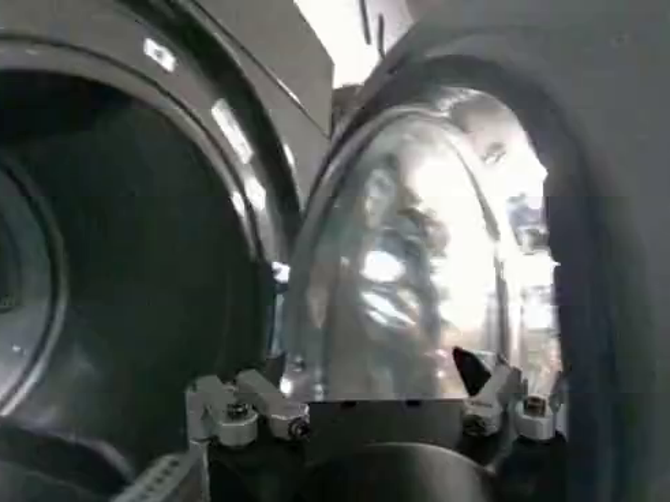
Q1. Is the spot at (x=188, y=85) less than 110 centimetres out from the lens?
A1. yes

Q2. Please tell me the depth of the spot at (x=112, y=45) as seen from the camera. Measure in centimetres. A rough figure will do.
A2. 40 centimetres

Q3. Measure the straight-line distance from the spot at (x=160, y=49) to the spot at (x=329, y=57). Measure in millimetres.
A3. 332 millimetres

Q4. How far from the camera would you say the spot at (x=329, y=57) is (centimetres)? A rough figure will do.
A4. 71 centimetres

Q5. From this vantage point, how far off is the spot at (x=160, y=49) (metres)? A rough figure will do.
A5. 0.44 metres

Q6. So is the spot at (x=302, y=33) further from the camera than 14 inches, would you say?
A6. yes

